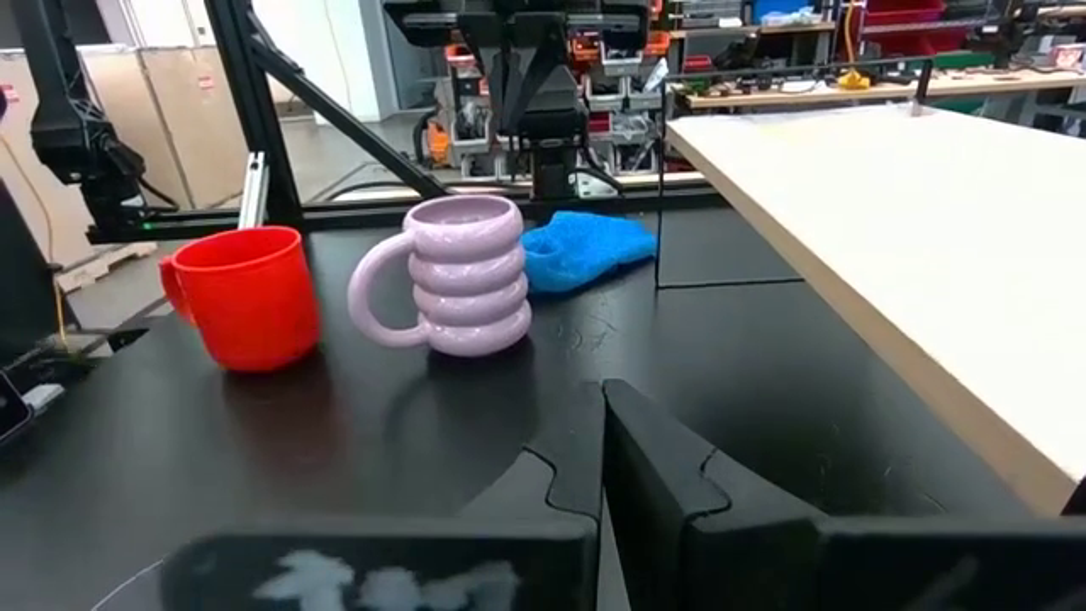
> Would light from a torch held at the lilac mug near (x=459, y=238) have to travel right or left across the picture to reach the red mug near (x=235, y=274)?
left
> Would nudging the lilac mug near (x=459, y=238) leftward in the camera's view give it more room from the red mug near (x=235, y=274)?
no
